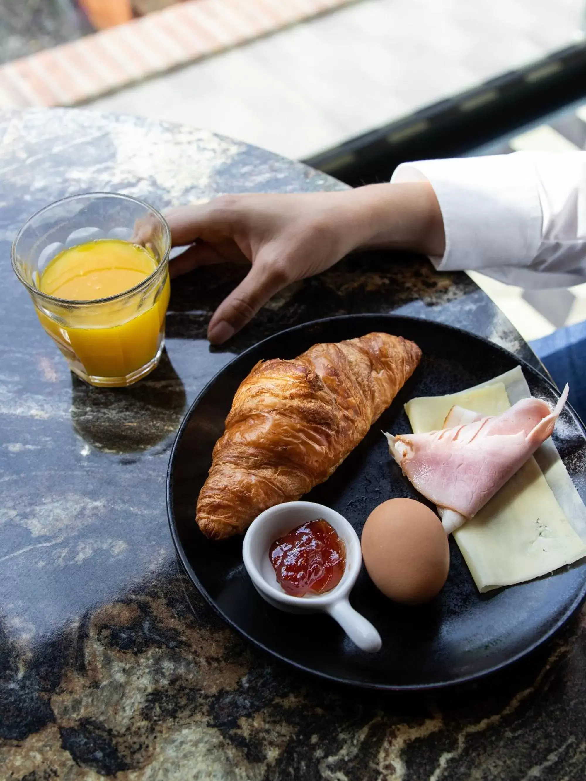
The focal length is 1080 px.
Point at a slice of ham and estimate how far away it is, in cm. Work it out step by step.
Position in the image: (473, 455)
Edges: (413, 485), (566, 397)
Apparent size = sqrt((566 - 413)^2 + (485 - 397)^2) = 177 px
Real size ≈ 9.4 cm
Depth = focal length * real size / apparent size = 1080 * 9.4 / 177 = 57.4 cm
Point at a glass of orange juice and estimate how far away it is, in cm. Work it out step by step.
Position in the image: (99, 282)
Edges: (76, 196), (126, 383)
Apparent size = sqrt((126 - 76)^2 + (383 - 196)^2) = 194 px
Real size ≈ 11.0 cm
Depth = focal length * real size / apparent size = 1080 * 11.0 / 194 = 61.2 cm
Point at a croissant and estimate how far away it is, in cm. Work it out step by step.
Position in the image: (298, 425)
Edges: (196, 519), (401, 336)
Apparent size = sqrt((401 - 196)^2 + (519 - 336)^2) = 275 px
Real size ≈ 14.6 cm
Depth = focal length * real size / apparent size = 1080 * 14.6 / 275 = 57.3 cm
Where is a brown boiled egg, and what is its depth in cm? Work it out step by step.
Position in the image: (405, 550)
Edges: (391, 499), (420, 603)
Apparent size = sqrt((420 - 391)^2 + (603 - 499)^2) = 108 px
Real size ≈ 5.3 cm
Depth = focal length * real size / apparent size = 1080 * 5.3 / 108 = 53.0 cm
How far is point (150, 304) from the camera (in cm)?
60.3
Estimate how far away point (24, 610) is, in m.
0.545
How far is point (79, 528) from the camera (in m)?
0.572
